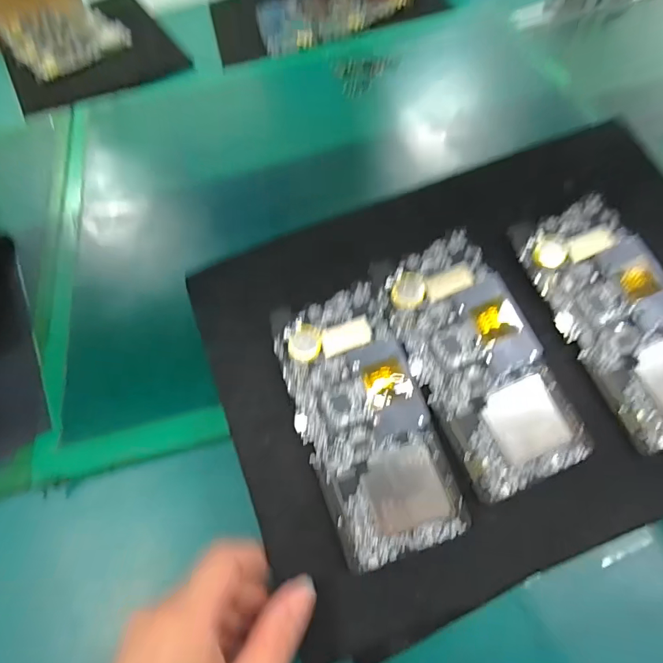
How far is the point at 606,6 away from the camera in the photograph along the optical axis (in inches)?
21.33

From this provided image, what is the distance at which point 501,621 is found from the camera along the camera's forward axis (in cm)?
26.1

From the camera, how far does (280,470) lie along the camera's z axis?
246 mm

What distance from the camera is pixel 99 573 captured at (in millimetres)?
345

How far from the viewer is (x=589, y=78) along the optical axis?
2.125 ft

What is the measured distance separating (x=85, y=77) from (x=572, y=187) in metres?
0.643

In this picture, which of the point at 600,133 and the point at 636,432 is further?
the point at 600,133

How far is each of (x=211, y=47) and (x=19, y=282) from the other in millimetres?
422

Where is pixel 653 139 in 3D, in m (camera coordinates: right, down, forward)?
(0.862, -0.514, 1.099)

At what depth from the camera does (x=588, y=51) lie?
0.594 metres

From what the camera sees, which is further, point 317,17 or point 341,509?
point 317,17

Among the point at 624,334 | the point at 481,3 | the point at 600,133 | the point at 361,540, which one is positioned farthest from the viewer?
the point at 481,3

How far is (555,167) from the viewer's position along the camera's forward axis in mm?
342

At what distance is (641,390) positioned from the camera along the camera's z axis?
0.244 meters

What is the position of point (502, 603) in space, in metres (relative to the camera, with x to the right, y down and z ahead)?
(0.111, 0.175, 0.265)

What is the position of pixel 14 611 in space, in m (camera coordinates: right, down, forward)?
(-0.252, 0.222, 0.326)

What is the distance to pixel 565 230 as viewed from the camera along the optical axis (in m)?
0.273

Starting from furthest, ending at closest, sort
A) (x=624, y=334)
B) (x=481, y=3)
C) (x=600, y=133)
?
(x=481, y=3), (x=600, y=133), (x=624, y=334)

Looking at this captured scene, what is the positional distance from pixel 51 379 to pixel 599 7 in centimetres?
77.9

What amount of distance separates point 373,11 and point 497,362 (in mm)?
565

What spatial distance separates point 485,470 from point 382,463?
59 mm

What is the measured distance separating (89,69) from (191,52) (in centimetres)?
14.7

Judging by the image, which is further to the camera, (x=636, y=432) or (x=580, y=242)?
(x=580, y=242)
